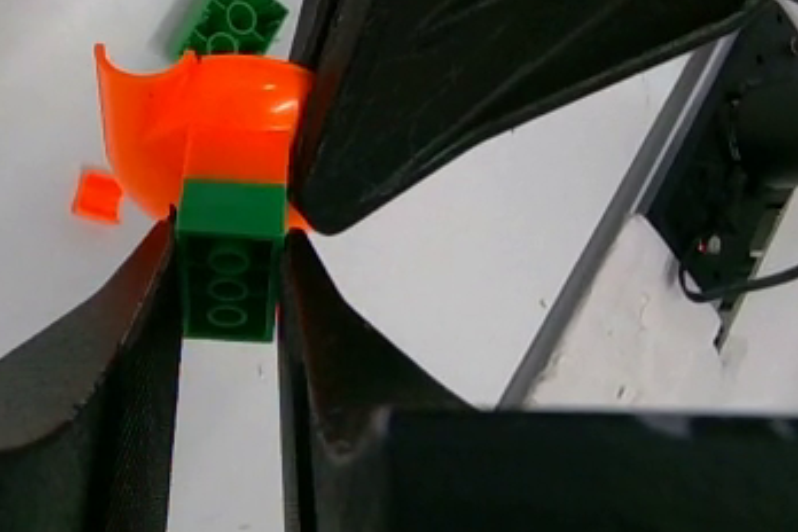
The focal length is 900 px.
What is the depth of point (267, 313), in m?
0.10
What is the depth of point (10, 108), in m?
0.32
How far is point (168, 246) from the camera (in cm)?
12.7
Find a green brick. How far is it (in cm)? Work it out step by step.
Position in the image: (228, 276)
Edge pixels: (182, 286), (276, 291)
Span in the image = √((276 - 182)² + (291 - 286)²) = 94 px
Actual span ≈ 1.2 cm
Depth = focal length · actual span / span in the image = 900 · 1.2 / 94 = 11.5 cm
